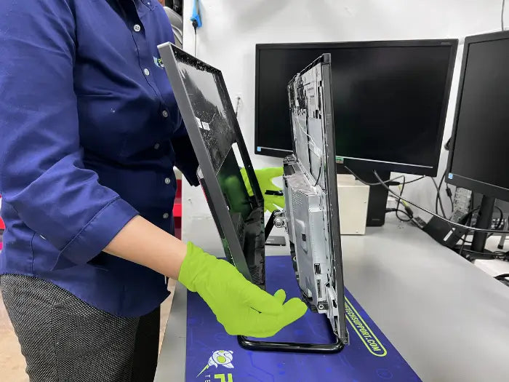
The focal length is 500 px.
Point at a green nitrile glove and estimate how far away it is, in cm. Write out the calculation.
Position in the image: (236, 296)
Edge pixels: (182, 264), (286, 325)
Apparent size = √((286 - 182)² + (325 - 264)²) = 121 px
Real size ≈ 16.9 cm
Distance = focal length × real size / apparent size = 500 × 16.9 / 121 = 69.8 cm
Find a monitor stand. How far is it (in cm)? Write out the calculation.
Position in the image: (288, 345)
Edge pixels: (270, 215), (295, 351)
Apparent size = √((295 - 270)² + (351 - 215)²) = 138 px
Real size ≈ 21.7 cm
Distance = focal length × real size / apparent size = 500 × 21.7 / 138 = 78.6 cm
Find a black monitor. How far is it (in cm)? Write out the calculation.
Position in the image: (365, 100)
Edge pixels: (256, 93), (446, 106)
Apparent size = √((446 - 256)² + (106 - 93)²) = 190 px
Real size ≈ 45.2 cm
Distance = focal length × real size / apparent size = 500 × 45.2 / 190 = 118.9 cm
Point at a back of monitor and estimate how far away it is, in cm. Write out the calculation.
Position in the image: (314, 194)
Edge pixels: (307, 68), (342, 340)
Apparent size = √((342 - 307)² + (340 - 68)²) = 274 px
Real size ≈ 40.7 cm
Distance = focal length × real size / apparent size = 500 × 40.7 / 274 = 74.3 cm
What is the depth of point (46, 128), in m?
0.641
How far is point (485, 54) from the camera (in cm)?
94.1
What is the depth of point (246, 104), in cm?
148.2
